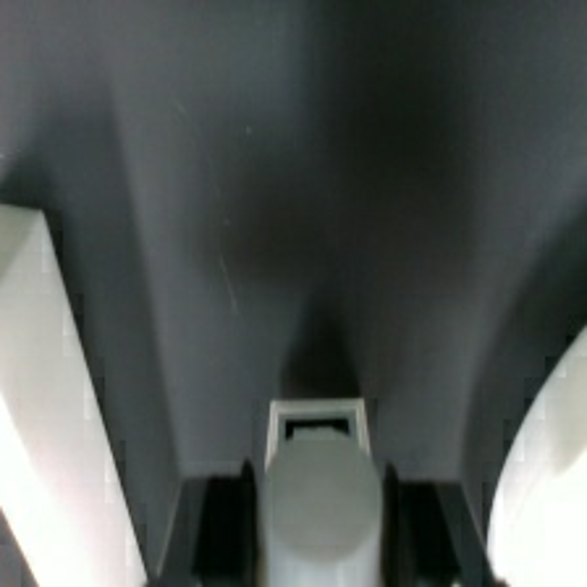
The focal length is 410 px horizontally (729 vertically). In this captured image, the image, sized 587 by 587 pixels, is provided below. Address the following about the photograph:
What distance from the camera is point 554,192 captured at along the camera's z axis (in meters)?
0.101

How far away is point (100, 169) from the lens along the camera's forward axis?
0.402 ft

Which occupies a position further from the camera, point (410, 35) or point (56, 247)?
point (56, 247)

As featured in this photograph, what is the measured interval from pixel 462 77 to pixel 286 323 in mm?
65

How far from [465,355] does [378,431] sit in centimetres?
3.4

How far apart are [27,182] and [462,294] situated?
0.133 m

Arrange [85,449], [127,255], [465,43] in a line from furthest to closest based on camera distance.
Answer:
[85,449] → [127,255] → [465,43]

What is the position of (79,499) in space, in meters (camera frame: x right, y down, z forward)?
(-0.083, 0.045, 0.158)

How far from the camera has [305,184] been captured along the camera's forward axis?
11.2 centimetres

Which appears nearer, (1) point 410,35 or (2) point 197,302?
(1) point 410,35

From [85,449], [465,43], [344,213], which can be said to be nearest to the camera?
[465,43]

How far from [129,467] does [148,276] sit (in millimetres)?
68

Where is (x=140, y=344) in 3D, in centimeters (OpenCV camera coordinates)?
(-5.6, 1.1, 14.9)

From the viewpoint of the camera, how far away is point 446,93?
96 mm

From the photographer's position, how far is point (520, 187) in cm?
10.2

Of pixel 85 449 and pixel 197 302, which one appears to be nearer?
pixel 197 302

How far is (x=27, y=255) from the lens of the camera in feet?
0.415

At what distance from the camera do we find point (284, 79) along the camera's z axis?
10.2 cm

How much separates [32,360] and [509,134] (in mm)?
141

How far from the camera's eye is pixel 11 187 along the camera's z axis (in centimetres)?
13.2

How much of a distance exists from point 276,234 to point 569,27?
7.5 cm

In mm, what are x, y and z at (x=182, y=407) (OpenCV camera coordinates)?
(-44, 26, 159)

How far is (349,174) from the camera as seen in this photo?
109 millimetres
